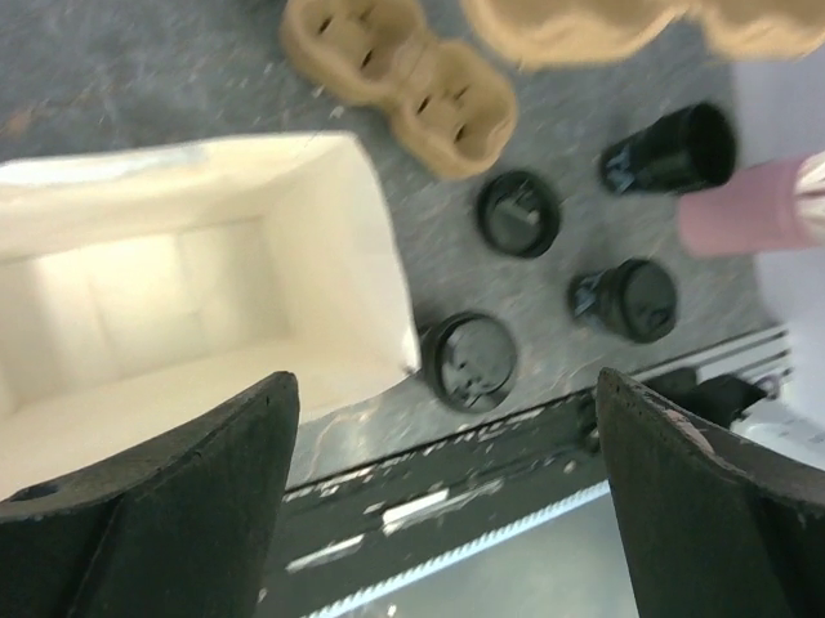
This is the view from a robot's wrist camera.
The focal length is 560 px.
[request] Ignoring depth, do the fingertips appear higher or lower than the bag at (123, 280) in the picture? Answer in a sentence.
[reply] In the picture, the fingertips appear lower than the bag at (123, 280).
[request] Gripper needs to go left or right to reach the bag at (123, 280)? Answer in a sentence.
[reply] With the gripper as reference, the bag at (123, 280) sits to the left.
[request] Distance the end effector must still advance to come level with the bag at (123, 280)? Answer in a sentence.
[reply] The gripper's remaining advance to be level with the bag at (123, 280) is 21.9 centimeters.
